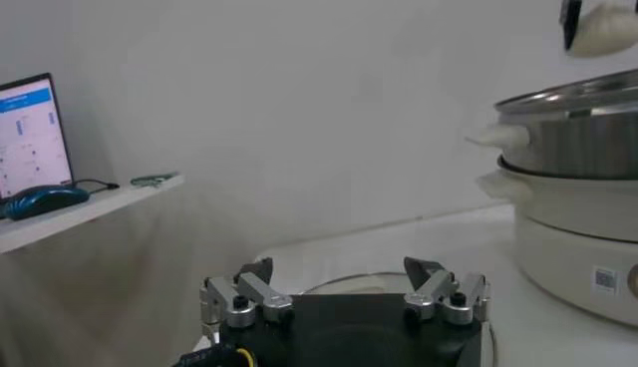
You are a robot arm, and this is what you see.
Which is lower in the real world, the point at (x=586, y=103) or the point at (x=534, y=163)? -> point at (x=534, y=163)
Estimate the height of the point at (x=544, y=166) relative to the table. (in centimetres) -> 15.7
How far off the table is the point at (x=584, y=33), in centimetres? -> 28.3
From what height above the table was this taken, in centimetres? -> 25.0
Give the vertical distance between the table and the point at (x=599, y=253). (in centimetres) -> 7.7
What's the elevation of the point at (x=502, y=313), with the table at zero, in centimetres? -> 0.0
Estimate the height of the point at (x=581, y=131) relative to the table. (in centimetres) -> 19.2
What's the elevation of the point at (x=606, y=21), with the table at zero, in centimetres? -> 29.0
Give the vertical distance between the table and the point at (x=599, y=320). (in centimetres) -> 0.0
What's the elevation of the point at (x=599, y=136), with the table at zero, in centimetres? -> 18.7
